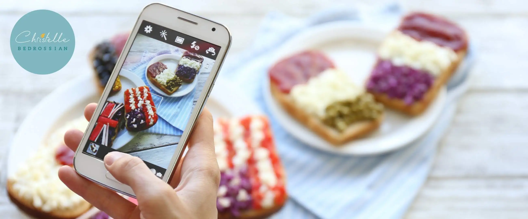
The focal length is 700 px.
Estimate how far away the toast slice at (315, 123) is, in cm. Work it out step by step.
Edges: (271, 93), (379, 126)
Physical size ≈ 11.7 cm
Apparent size = sqrt((379 - 271)^2 + (126 - 93)^2) = 113 px
Distance = focal length * physical size / apparent size = 700 * 11.7 / 113 = 72.5 cm
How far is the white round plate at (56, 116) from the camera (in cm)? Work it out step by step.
Edges: (7, 157), (94, 84)
Physical size ≈ 11.2 cm
Apparent size = sqrt((94 - 7)^2 + (157 - 84)^2) = 114 px
Distance = focal length * physical size / apparent size = 700 * 11.2 / 114 = 68.8 cm
